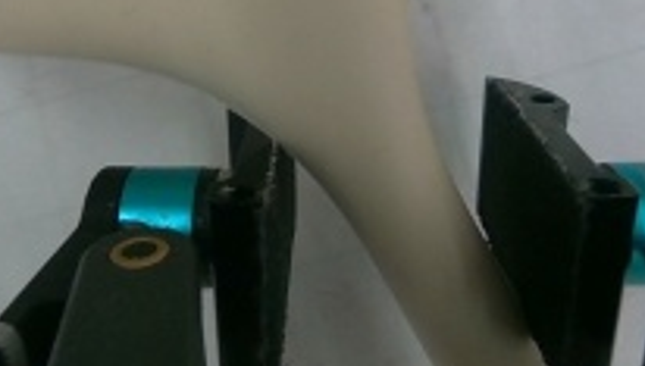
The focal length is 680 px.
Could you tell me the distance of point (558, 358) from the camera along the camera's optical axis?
7.3 cm

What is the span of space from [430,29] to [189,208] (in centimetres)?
6.3

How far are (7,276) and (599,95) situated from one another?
0.350 feet

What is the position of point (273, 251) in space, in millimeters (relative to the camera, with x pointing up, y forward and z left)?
(-7, 74, 5)

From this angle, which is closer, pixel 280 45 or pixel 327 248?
pixel 280 45

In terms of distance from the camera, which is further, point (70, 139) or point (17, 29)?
point (70, 139)

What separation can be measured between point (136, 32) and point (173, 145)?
5.4 centimetres

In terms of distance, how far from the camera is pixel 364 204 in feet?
0.24

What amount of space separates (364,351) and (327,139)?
0.06m

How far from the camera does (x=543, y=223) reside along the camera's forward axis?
0.07 metres

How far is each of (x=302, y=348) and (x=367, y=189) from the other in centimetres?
5.3

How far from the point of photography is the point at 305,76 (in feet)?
0.22

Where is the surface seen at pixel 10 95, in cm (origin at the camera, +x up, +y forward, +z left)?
(1.5, 11.8, 5.5)

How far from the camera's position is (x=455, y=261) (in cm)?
7.5

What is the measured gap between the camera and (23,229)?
118mm

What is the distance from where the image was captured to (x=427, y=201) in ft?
0.24

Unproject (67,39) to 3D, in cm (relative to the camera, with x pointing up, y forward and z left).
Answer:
(1.5, 6.8, 2.6)

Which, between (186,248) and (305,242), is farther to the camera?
(305,242)

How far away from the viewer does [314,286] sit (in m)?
0.12

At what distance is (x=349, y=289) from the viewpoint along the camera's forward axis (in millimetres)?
117

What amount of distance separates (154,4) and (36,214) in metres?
0.07
